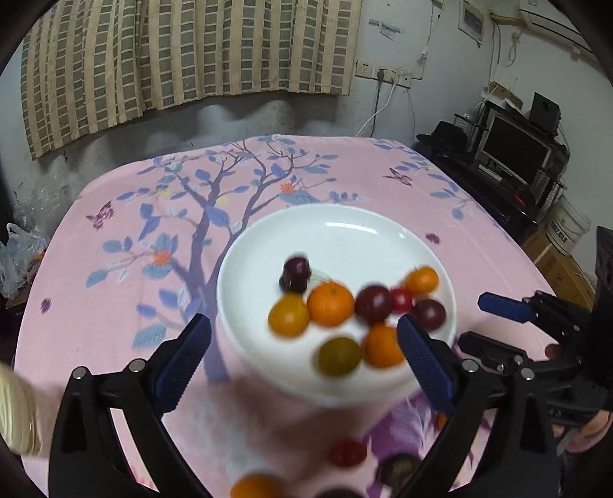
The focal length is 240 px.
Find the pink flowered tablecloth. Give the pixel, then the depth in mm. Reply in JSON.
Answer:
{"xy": [134, 268], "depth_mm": 250}

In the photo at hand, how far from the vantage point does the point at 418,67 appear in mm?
834

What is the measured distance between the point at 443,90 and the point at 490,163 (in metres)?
0.535

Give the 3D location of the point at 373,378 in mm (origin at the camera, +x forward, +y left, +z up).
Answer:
(185, -63, -114)

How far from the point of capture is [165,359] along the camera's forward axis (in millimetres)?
71

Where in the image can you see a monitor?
(513, 149)

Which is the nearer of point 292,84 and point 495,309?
point 495,309

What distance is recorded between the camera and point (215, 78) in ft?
2.131

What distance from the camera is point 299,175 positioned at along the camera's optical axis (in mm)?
423

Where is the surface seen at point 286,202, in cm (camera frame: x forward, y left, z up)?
(36.2, 2.7, 7.7)

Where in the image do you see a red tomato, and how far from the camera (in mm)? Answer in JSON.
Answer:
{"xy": [401, 300], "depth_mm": 222}

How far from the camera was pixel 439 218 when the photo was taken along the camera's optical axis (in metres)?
0.375

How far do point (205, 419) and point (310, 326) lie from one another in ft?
0.439

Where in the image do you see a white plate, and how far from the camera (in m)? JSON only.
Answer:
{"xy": [345, 230], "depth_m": 0.318}

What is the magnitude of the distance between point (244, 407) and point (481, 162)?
1378 mm

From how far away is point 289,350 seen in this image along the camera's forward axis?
203mm

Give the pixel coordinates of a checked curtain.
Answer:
(184, 50)

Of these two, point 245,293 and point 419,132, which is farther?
point 419,132

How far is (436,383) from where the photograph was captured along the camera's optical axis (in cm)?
6.7

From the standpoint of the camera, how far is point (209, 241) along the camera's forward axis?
294 millimetres

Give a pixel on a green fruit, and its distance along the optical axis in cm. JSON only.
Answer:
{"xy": [339, 356], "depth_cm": 17.1}

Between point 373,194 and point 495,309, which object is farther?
point 373,194

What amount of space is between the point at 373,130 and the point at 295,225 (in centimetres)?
99.1
